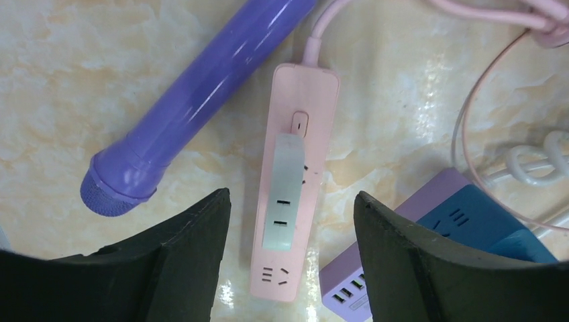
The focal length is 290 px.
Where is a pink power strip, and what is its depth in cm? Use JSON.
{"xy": [304, 85], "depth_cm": 18.6}
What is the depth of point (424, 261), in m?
0.070
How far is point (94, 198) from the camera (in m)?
0.203
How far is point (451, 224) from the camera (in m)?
0.189
